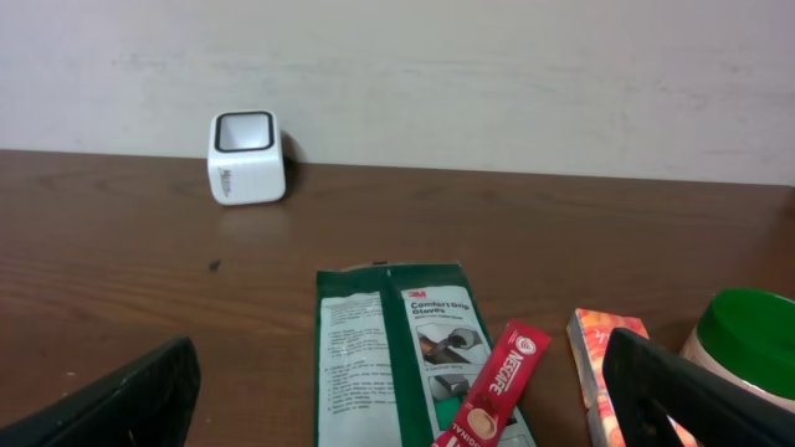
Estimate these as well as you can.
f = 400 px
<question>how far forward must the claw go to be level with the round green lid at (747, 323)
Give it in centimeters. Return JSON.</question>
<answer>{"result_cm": 12}</answer>
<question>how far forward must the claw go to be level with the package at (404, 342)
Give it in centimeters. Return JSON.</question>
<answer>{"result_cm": 17}</answer>
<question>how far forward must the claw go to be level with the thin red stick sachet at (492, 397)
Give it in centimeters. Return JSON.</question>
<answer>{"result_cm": 11}</answer>
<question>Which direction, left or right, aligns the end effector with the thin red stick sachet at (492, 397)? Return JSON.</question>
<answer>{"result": "right"}</answer>
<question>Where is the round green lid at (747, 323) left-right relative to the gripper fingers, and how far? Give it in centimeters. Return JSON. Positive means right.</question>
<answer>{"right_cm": 20}</answer>
